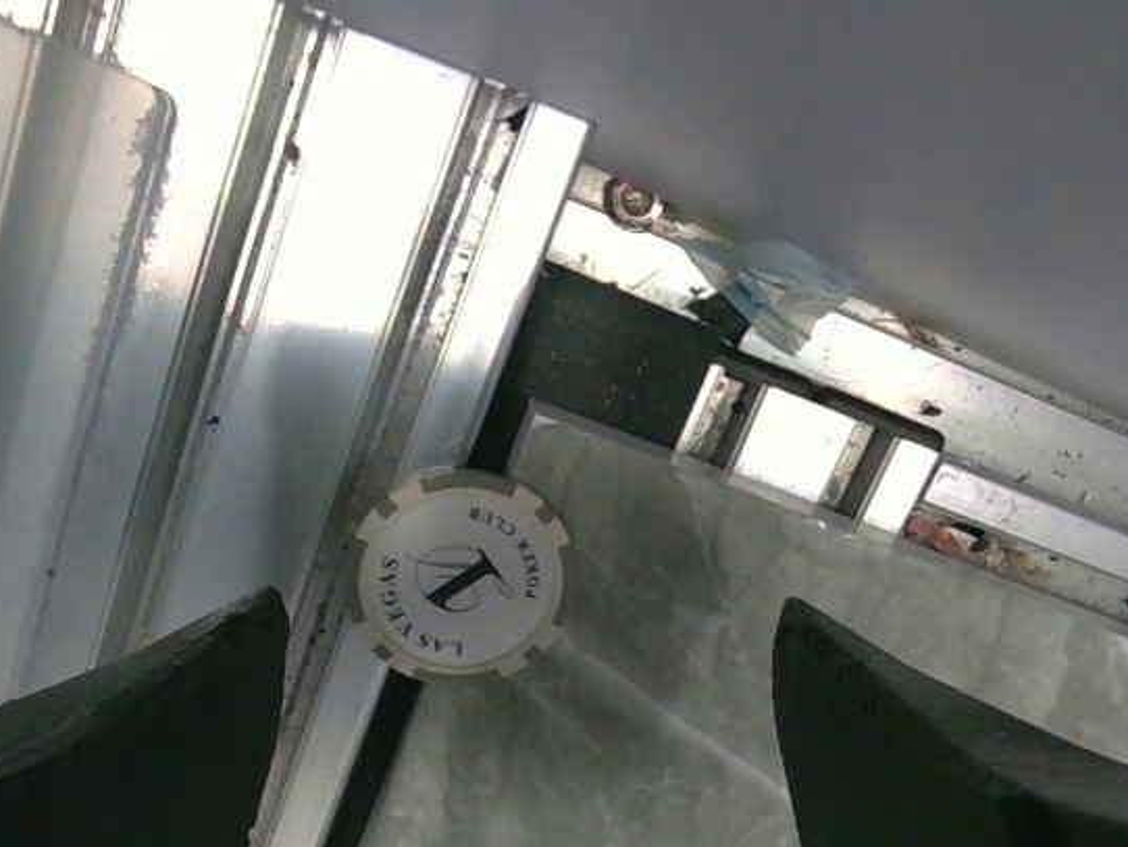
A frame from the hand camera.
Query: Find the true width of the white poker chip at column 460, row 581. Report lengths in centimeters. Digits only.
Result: 3.6
